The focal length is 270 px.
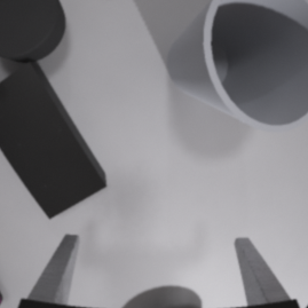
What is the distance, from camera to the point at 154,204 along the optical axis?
20.9 centimetres

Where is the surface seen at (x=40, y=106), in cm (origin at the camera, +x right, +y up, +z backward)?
(-6.6, 2.8, -14.8)

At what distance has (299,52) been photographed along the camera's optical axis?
0.403ft

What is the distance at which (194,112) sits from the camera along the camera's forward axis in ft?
0.648

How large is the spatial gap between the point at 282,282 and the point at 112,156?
0.803 ft

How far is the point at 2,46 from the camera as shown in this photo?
0.125 m

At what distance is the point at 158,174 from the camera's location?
0.668 feet

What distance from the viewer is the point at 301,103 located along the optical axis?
0.117 meters

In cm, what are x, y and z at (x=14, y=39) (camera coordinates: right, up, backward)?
(-7.5, 6.3, -12.6)

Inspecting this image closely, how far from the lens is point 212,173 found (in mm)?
213

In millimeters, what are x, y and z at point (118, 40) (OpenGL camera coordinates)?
(-24, 78, -174)

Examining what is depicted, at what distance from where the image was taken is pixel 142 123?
0.192 meters

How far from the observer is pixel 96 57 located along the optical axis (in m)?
0.174
